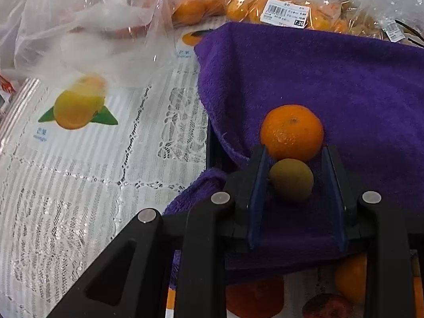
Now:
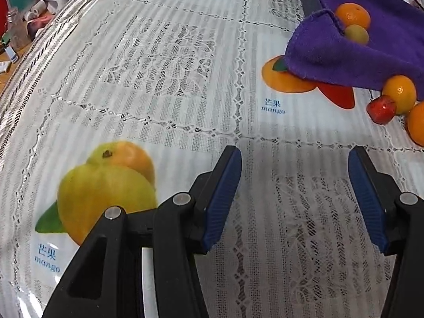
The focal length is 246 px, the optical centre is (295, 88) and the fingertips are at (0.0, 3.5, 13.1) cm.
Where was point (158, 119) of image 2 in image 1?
out of view
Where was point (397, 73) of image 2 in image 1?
[351, 254]
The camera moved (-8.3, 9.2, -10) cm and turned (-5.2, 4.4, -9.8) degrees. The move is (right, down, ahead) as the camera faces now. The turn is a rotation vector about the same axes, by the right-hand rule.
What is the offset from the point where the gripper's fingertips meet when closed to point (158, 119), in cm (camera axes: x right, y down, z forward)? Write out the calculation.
Match in image 1: out of view, so can't triangulate
Estimated depth ~ 12.4 cm
Right of the camera ~ -7.8 cm
Down from the camera ~ 1.7 cm
From the fingertips = (right, down, depth) - fingertips = (-7.8, 1.7, 12.4) - (0.0, 3.5, 13.1) = (-7.8, -1.8, -0.7) cm
Would the fingertips close on that exact spot? no
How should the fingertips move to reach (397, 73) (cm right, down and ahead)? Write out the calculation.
Match in image 1: (351, 254)
Lens distortion: too large to triangulate
Estimated depth ~ 21.3 cm
Right of the camera ~ 9.4 cm
Down from the camera ~ -1.4 cm
From the fingertips = (right, down, depth) - fingertips = (9.4, -1.4, 21.3) - (0.0, 3.5, 13.1) = (9.4, -4.9, 8.2) cm
Would the fingertips close on that exact spot? no
